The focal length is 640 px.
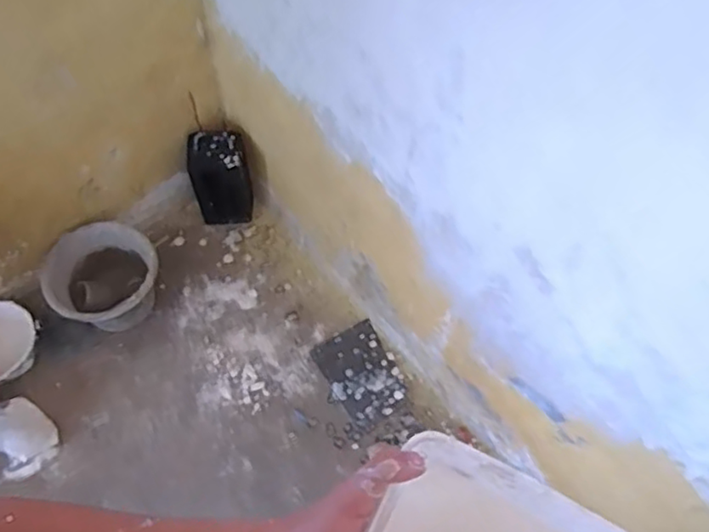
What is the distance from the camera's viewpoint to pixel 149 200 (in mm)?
1588

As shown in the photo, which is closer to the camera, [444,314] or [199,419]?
[444,314]

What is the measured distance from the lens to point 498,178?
862 millimetres

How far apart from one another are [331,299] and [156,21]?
0.763 m

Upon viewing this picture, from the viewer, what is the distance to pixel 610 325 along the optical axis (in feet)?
2.804

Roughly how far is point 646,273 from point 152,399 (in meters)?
1.134

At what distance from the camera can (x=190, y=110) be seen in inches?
59.53

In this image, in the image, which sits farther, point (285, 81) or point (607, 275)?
point (285, 81)

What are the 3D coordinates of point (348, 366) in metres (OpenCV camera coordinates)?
(-0.013, 0.244, 1.547)

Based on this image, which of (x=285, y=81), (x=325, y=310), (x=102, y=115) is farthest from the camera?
(x=325, y=310)

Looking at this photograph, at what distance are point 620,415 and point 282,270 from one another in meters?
0.958

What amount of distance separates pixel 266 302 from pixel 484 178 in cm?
88.3

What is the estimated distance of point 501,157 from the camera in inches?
32.99

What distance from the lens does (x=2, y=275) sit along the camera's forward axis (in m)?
1.448

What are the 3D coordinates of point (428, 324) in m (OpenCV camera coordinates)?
(0.154, 0.122, 1.333)

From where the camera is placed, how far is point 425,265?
119.2cm

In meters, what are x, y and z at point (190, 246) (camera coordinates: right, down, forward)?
(-0.441, -0.054, 1.709)

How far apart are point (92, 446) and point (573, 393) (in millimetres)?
1052

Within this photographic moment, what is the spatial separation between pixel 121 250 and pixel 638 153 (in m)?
1.210

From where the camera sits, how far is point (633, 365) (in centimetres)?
85.6

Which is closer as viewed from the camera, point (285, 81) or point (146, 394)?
point (285, 81)

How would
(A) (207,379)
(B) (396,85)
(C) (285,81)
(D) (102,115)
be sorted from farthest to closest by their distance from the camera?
(A) (207,379) > (D) (102,115) > (C) (285,81) > (B) (396,85)

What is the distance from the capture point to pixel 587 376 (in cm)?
95.5
